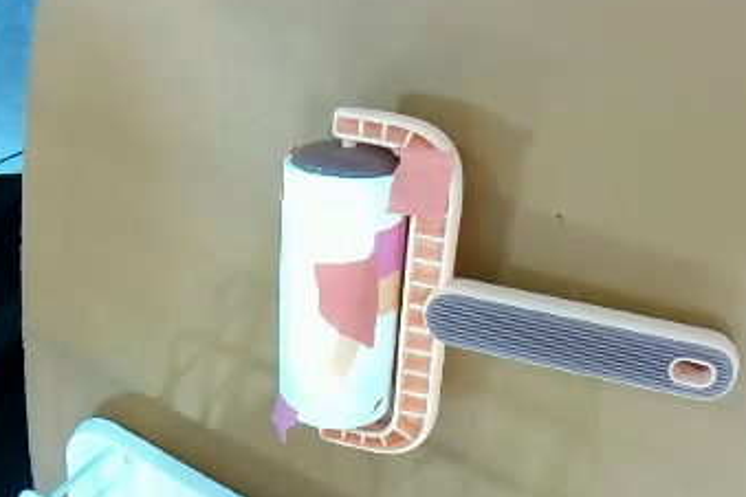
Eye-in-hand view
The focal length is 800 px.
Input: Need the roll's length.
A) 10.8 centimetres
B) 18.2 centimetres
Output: A
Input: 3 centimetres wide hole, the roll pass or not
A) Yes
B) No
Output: B
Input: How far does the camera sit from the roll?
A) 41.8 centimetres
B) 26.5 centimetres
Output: B
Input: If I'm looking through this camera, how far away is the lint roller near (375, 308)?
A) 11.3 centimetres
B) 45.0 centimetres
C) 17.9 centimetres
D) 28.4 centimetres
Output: D
